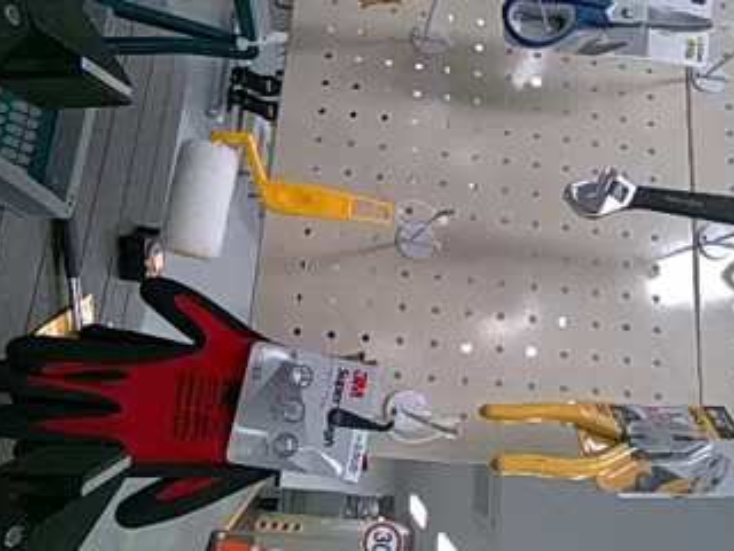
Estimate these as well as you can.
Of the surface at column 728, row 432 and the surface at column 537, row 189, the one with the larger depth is the surface at column 537, row 189.
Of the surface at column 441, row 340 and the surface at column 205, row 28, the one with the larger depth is the surface at column 441, row 340.
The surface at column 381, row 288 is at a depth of 42.8 centimetres.
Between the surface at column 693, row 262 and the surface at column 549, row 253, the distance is 14.0 centimetres.
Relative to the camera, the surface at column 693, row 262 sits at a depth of 45.7 centimetres.
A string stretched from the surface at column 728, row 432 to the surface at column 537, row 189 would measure 24.3 centimetres.
